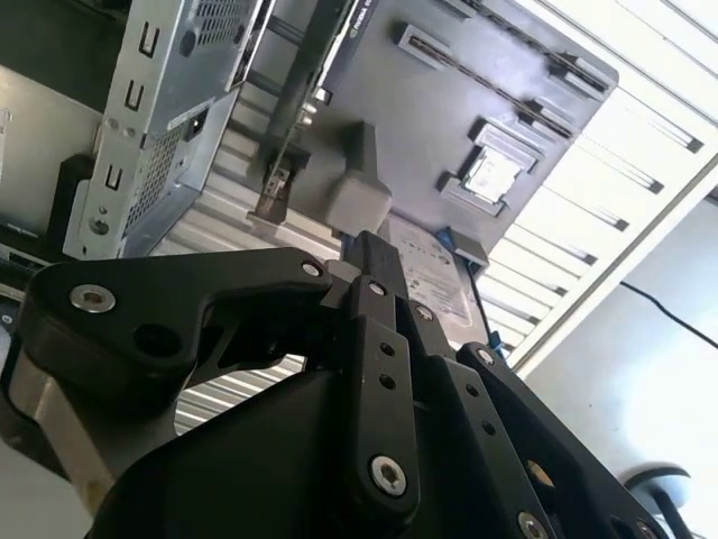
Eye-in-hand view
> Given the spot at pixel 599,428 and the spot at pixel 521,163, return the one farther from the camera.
the spot at pixel 599,428
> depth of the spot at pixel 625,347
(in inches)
52.8 inches
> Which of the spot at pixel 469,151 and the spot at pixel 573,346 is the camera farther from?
the spot at pixel 573,346
